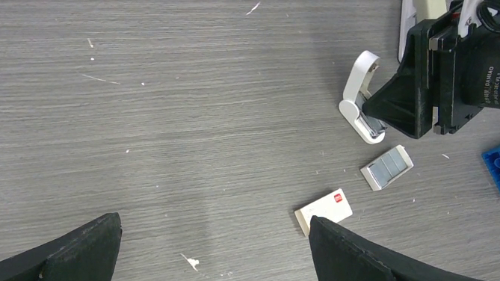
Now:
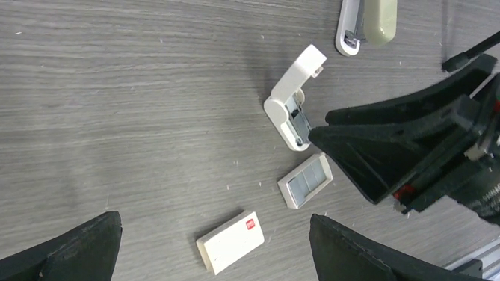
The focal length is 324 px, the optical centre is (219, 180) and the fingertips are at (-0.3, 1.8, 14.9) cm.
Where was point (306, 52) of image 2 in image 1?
[361, 57]
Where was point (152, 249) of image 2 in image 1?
[261, 215]
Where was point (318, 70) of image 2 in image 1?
[372, 68]
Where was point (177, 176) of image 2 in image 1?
[276, 162]
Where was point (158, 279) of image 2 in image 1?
[266, 239]
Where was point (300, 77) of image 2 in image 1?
[360, 75]
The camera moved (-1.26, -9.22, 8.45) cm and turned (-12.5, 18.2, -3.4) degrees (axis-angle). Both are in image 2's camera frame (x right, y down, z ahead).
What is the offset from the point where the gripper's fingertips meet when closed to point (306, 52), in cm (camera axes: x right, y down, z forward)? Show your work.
Match in image 1: (361, 57)
Lens distortion: small
Without the rotation = (361, 57) rotated by (12.5, -18.2, 3.4) degrees = (267, -11)
Shift in y = -11 − 52 = -63 px
Pixels from centre = -11 − 180 = -191 px
Depth = (focal length × move down − pixels from centre × move ahead) / shift = (324 × (-9.22) − (-191) × 8.45) / (-63) = (-2987.28 − (-1613.95)) / (-63) = -1373.33 / (-63) = 21.8 cm
Right of the camera = (x − centre x) × depth / focal length = (306 − 219) × 21.8 / 324 = 5.9 cm
Down from the camera = (y − centre y) × depth / focal length = (52 − 180) × 21.8 / 324 = -8.6 cm
Offset = (right, down, depth) − fingertips = (5.9, -8.6, 21.8) − (-0.3, 1.8, 14.9) = (6.2, -10.4, 6.9) cm
Between the fingers? no
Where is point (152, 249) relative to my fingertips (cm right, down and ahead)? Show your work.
Match in image 1: (261, 215)
Lens distortion: small
Without the rotation = (261, 215) rotated by (12.5, -18.2, 3.4) degrees = (157, 143)
Shift in y = 143 − 249 = -106 px
Pixels from centre = 143 − 180 = -37 px
Depth = (focal length × move down − pixels from centre × move ahead) / shift = (324 × (-9.22) − (-37) × 8.45) / (-106) = (-2987.28 − (-312.65)) / (-106) = -2674.63 / (-106) = 25.2 cm
Right of the camera = (x − centre x) × depth / focal length = (152 − 219) × 25.2 / 324 = -5.2 cm
Down from the camera = (y − centre y) × depth / focal length = (249 − 180) × 25.2 / 324 = 5.4 cm
Offset = (right, down, depth) − fingertips = (-5.2, 5.4, 25.2) − (-0.3, 1.8, 14.9) = (-4.9, 3.6, 10.3) cm
Between the fingers? no
